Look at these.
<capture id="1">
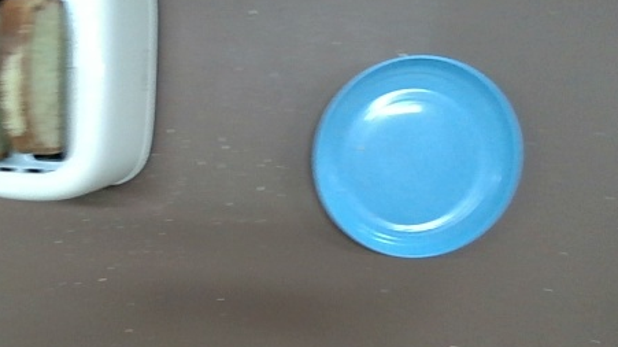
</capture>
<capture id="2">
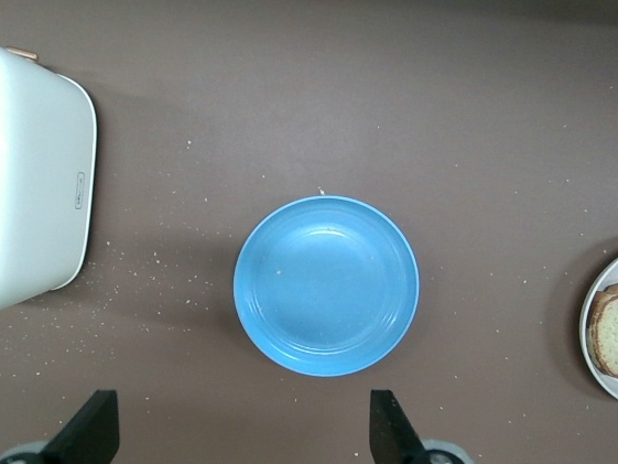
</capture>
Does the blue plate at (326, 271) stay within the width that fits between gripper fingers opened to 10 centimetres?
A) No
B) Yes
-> A
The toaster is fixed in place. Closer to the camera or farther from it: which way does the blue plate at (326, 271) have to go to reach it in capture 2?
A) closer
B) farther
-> A
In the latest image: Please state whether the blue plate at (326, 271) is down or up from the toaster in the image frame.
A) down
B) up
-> A
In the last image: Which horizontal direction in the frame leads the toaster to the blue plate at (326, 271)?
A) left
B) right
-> B
